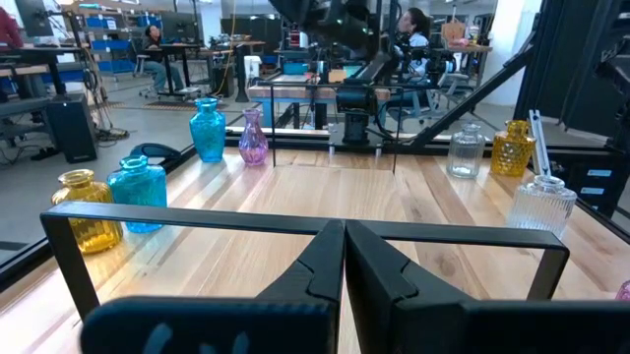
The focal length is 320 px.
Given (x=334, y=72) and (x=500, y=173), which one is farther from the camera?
(x=334, y=72)

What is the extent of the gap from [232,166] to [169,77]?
18.029 feet

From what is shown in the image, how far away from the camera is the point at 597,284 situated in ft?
1.135

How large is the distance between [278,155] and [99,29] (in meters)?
5.423

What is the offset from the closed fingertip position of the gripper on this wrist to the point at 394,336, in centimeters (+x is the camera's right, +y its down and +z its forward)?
(0.4, 1.1, -5.0)

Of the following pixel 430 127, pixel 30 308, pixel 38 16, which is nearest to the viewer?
pixel 30 308

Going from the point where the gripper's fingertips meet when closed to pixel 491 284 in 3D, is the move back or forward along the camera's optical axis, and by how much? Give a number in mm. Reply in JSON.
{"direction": "forward", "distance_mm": 238}

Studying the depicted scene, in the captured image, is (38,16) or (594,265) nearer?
(594,265)

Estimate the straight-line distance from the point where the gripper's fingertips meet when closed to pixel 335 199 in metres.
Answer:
0.424

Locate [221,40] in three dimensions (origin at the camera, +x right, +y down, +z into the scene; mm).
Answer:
(-1524, -2226, 5084)

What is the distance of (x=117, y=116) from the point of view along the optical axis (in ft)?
14.965

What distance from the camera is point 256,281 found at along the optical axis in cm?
34.9

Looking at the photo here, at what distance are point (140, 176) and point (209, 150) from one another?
25.8 centimetres

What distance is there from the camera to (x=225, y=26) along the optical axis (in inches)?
198.61

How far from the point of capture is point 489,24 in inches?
182.93

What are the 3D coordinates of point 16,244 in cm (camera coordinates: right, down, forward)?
(-175.1, 37.8, 183.7)

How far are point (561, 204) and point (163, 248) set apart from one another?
50.9cm

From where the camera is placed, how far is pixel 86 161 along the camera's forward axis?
304.9 cm

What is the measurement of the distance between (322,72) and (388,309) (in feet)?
5.958

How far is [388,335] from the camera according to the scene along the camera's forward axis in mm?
63

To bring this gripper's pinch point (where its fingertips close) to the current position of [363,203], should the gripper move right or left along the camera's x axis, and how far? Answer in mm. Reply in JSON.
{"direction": "right", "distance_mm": 66}

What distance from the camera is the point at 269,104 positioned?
1.782 metres

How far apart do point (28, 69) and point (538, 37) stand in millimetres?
4008

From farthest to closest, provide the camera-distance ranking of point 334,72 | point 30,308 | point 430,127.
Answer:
point 334,72
point 430,127
point 30,308

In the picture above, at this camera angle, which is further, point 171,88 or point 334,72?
point 171,88

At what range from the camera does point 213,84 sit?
18.522 ft

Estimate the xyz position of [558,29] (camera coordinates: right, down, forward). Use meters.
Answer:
(0.461, -0.285, 0.601)
